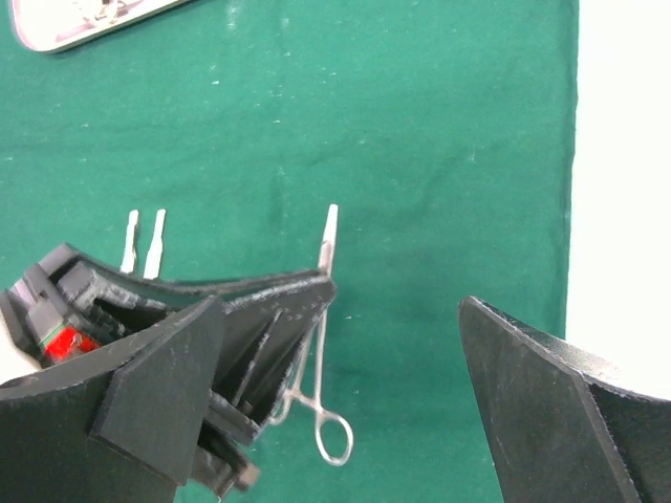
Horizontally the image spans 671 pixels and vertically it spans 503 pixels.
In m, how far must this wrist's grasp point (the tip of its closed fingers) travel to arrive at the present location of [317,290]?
0.062

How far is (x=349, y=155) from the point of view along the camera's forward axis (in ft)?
0.904

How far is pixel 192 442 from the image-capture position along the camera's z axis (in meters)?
0.119

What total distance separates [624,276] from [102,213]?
374 millimetres

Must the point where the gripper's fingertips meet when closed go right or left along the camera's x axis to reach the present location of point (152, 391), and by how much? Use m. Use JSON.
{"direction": "left", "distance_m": 0.043}

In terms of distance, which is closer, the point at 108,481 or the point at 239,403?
the point at 108,481

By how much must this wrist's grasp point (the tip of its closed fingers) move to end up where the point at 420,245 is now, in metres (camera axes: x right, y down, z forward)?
(0.050, -0.026, 0.114)

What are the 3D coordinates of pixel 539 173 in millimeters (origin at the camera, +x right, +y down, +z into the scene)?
(115, -50, 242)

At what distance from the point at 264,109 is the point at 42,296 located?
20.5cm

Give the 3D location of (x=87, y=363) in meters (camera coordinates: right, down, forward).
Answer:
(-0.054, 0.022, 0.086)

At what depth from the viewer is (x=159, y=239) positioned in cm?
31.8

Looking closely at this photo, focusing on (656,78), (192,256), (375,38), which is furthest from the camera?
(192,256)

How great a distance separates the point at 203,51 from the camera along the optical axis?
30.6 cm

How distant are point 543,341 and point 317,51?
25.2cm

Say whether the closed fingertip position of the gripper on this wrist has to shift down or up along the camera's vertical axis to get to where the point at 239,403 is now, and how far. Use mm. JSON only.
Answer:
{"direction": "down", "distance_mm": 45}

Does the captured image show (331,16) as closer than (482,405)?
No

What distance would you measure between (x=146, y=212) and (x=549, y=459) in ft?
1.043

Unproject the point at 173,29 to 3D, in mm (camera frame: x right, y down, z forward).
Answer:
(-131, -175, 313)

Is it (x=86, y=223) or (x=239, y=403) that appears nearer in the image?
(x=239, y=403)

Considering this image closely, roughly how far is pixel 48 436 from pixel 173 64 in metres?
0.318

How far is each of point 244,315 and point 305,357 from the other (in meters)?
0.118

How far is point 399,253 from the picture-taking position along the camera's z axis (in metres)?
0.267

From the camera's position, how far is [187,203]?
0.311 m

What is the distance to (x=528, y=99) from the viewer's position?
0.797 ft

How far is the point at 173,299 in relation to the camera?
15.5cm

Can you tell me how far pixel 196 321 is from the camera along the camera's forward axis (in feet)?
0.405

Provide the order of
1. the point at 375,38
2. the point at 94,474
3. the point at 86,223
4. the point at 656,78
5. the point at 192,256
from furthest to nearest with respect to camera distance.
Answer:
the point at 86,223 > the point at 192,256 > the point at 375,38 > the point at 656,78 > the point at 94,474
